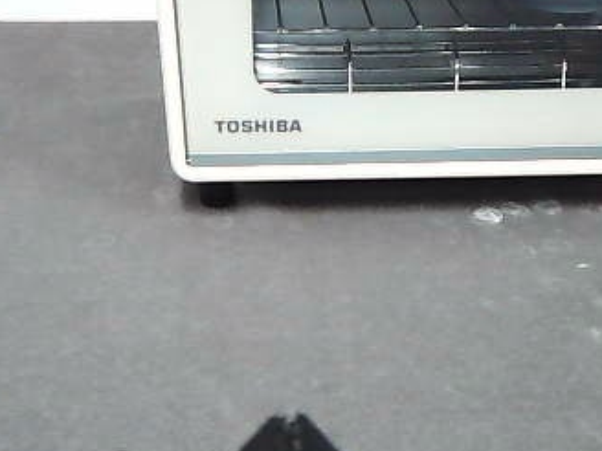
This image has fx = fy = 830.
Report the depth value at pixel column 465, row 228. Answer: 418 millimetres
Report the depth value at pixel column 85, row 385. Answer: 313 millimetres
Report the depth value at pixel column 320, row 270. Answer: 384 millimetres
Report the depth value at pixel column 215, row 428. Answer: 294 millimetres
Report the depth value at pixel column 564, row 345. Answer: 337 millimetres
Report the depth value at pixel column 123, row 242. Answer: 405 millimetres
